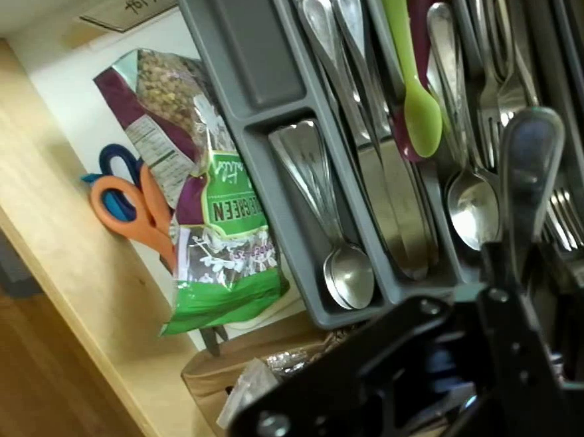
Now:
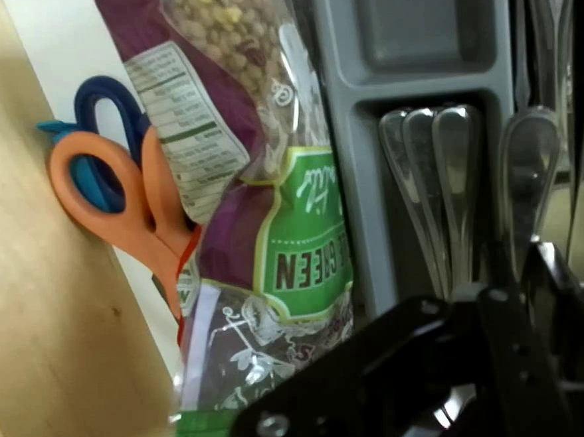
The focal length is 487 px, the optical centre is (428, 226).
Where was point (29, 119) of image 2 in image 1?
[76, 176]
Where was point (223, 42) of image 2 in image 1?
[169, 110]
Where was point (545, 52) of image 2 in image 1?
[337, 82]
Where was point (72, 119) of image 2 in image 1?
[99, 171]
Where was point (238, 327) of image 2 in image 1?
[202, 245]
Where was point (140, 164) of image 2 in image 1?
[141, 188]
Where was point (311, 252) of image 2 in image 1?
[230, 201]
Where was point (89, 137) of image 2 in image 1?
[109, 178]
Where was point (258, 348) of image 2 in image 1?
[214, 255]
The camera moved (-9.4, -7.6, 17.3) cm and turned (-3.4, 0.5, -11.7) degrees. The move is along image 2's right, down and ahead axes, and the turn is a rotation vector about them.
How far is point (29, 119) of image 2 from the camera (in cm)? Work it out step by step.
Same point in image 1: (76, 176)
Lens distortion: small
With the camera's turn undone = (76, 176) rotated by (3.4, -0.5, 11.7) degrees = (86, 74)
Shift in x = 86 − 29 = 57 px
Pixels from centre = 86 − 428 = -342 px
Depth = (focal length × move right − pixels from centre × move ahead) / shift = (487 × (-9.4) − (-342) × 17.3) / 57 = (-4577.8 − (-5916.6)) / 57 = 1338.8 / 57 = 23.5 cm
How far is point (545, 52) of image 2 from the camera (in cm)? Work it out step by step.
Same point in image 1: (337, 82)
Lens distortion: small
With the camera's turn undone = (337, 82) rotated by (3.4, -0.5, 11.7) degrees = (365, 34)
Shift in x = 365 − 545 = -180 px
Pixels from centre = 365 − 428 = -63 px
Depth = (focal length × move right − pixels from centre × move ahead) / shift = (487 × (-9.4) − (-63) × 17.3) / (-180) = (-4577.8 − (-1089.9)) / (-180) = -3487.9 / (-180) = 19.4 cm
